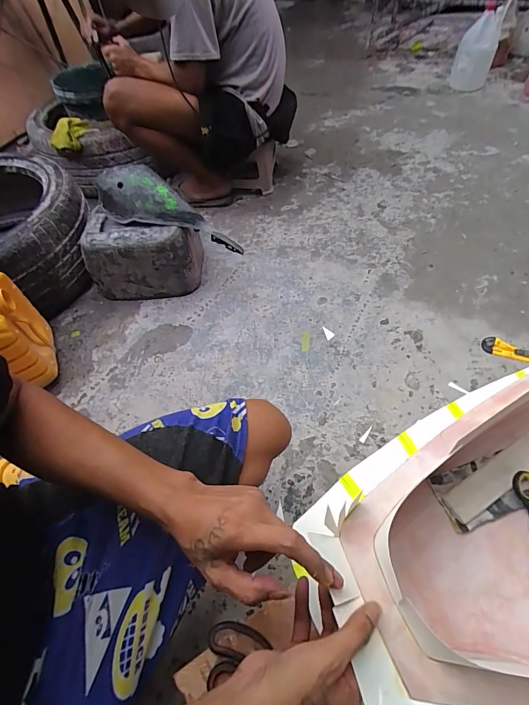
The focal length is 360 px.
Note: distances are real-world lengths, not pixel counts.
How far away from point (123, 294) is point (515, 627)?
1108 millimetres

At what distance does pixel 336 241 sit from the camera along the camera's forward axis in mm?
1220

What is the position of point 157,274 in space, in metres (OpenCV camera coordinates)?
(-0.308, -0.225, 1.031)

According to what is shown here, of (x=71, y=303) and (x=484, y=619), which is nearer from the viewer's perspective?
(x=484, y=619)

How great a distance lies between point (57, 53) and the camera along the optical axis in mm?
1930

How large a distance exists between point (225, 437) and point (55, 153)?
1.387 metres

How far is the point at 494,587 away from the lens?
0.397 m

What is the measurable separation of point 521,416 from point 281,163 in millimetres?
1554

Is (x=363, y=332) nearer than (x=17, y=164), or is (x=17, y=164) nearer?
(x=363, y=332)

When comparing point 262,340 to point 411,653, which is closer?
point 411,653

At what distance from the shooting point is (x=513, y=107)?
1.743 m

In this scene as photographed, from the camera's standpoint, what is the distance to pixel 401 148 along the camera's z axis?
1.612 m

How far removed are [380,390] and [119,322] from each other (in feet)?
2.490

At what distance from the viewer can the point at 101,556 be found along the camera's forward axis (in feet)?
1.331

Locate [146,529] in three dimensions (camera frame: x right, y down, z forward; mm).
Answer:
(-141, 212, 429)

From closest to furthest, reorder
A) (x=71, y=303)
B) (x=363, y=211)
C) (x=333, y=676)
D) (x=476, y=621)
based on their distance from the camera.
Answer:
1. (x=333, y=676)
2. (x=476, y=621)
3. (x=71, y=303)
4. (x=363, y=211)

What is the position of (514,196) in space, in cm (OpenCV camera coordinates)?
(91.9, -57.5, 132.0)

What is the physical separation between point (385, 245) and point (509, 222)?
0.446 m

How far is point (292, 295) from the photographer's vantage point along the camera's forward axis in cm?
108.5

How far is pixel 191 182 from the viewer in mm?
1387

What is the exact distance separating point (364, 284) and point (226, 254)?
468 mm

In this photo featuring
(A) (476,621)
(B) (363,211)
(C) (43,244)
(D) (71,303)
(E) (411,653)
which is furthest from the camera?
(B) (363,211)

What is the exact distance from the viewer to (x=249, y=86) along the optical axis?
3.722ft
